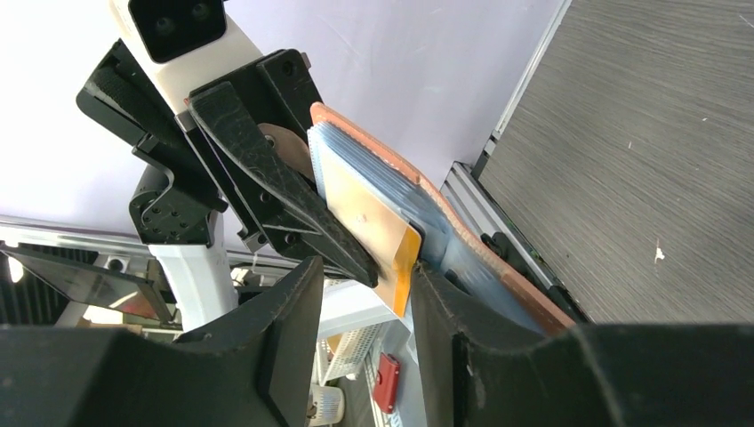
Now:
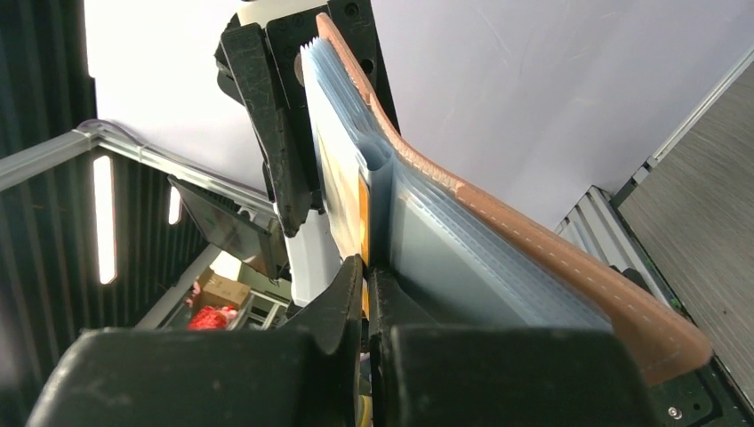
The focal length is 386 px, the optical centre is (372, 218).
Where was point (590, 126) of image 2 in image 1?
[442, 110]
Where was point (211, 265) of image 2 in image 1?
[84, 316]
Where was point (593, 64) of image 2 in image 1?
[433, 55]
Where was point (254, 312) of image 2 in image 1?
hidden
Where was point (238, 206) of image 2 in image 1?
[105, 257]
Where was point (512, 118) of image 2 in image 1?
[374, 114]
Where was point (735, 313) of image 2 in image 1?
[574, 255]
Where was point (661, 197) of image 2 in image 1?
[508, 165]
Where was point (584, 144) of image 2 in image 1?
[440, 127]
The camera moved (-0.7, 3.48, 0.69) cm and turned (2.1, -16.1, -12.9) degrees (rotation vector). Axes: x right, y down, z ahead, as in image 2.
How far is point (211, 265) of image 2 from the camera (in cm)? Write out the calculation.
Same point in image 1: (84, 316)
Lens distortion: small
Without the rotation = (84, 316) rotated by (-2.1, 16.1, 12.9) degrees = (212, 269)
Parallax in y = 269 − 265 = 4 px, too small to triangulate
Depth by eye ≈ 427.7 cm
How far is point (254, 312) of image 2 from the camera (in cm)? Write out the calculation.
Same point in image 1: hidden, so can't triangulate
Depth by eye ≈ 420.2 cm
